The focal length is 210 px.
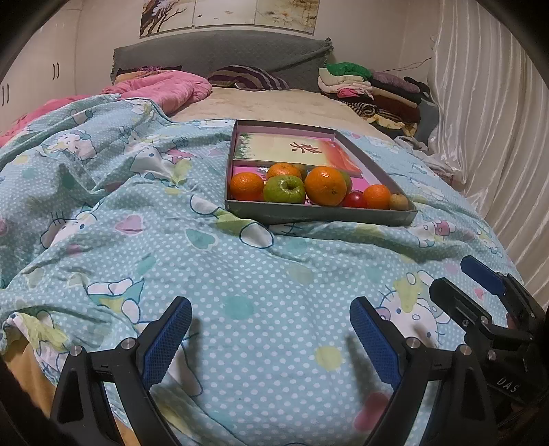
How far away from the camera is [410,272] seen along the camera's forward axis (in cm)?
18.8

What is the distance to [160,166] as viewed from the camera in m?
0.24

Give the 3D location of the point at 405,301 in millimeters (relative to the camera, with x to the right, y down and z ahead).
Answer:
(125, 57, 163)

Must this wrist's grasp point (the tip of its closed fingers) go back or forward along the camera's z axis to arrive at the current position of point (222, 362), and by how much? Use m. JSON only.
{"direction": "back", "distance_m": 0.022}

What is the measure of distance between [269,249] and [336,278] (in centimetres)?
6.4

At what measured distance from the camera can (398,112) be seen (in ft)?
4.29

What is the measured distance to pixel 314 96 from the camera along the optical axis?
1.21 metres

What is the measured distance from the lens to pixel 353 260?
0.612 ft

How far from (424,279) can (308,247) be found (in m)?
0.14

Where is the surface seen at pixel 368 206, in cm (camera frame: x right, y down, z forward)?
(11.6, -4.0, 23.3)

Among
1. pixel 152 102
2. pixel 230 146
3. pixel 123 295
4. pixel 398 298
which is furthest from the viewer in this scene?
pixel 152 102

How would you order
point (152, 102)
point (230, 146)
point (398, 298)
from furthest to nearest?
point (152, 102) > point (230, 146) > point (398, 298)

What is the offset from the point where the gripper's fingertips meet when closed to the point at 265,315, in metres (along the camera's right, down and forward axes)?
(-0.005, 0.017, 0.009)

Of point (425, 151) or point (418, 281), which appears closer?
point (418, 281)

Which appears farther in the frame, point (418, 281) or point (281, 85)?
point (281, 85)

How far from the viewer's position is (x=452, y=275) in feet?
0.60

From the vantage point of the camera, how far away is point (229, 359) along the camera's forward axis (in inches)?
4.37

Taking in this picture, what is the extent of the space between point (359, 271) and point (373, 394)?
11.1 centimetres

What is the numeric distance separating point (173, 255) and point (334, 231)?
0.14 meters

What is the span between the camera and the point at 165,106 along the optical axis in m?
0.48

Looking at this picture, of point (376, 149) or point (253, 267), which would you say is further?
point (376, 149)

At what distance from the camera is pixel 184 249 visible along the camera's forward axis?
157 millimetres

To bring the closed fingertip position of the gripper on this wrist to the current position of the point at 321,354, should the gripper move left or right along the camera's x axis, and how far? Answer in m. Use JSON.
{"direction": "right", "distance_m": 0.033}

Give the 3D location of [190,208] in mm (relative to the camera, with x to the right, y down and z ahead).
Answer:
(-76, -30, 186)

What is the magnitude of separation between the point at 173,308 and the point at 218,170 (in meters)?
0.22

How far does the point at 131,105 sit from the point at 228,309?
0.51 metres

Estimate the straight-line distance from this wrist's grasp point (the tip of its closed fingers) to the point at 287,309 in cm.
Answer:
2.5
